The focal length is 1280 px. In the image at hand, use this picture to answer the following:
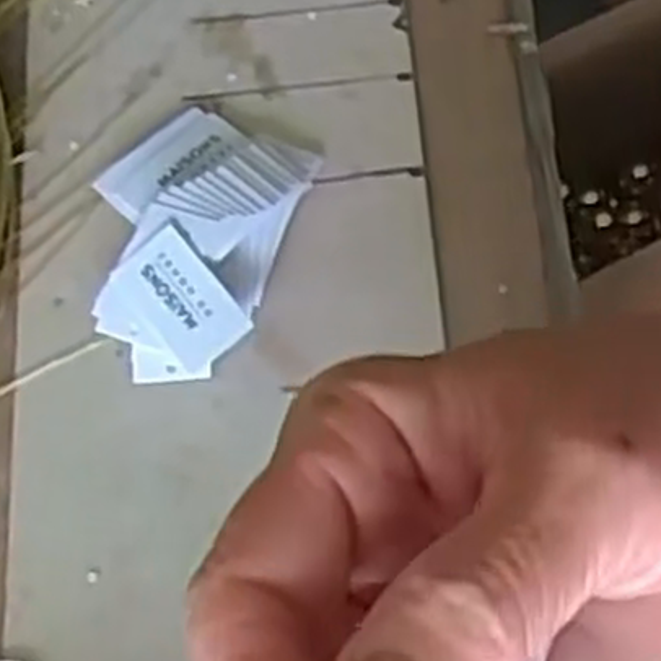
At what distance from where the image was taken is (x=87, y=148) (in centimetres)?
36.8

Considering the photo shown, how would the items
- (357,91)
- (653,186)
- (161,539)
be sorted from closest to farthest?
1. (161,539)
2. (357,91)
3. (653,186)

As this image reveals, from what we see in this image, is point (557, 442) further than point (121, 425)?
No

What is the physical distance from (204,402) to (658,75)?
704mm

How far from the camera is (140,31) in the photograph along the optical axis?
1.254 ft

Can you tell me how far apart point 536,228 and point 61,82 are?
5.79 inches

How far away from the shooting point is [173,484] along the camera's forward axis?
1.064ft

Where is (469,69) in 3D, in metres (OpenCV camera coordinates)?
(0.040, -0.076, 0.366)

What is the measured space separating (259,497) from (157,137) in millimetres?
193

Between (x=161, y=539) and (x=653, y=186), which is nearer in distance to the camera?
(x=161, y=539)

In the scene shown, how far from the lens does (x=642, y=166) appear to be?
102.1cm

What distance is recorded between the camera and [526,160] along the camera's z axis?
1.145ft

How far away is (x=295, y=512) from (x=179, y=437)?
147 mm

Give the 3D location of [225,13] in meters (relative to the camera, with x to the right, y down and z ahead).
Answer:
(-0.031, -0.095, 0.382)

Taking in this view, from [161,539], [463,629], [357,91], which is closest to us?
[463,629]

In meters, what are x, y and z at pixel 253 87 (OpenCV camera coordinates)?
(-0.022, -0.071, 0.372)

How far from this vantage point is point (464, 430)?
19.5 centimetres

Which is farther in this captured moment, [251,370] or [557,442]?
[251,370]

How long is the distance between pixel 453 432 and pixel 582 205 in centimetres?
83.2

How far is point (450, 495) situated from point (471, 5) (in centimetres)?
21.8

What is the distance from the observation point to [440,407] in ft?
0.644

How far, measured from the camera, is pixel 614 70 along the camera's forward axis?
3.027ft

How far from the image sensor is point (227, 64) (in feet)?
1.233
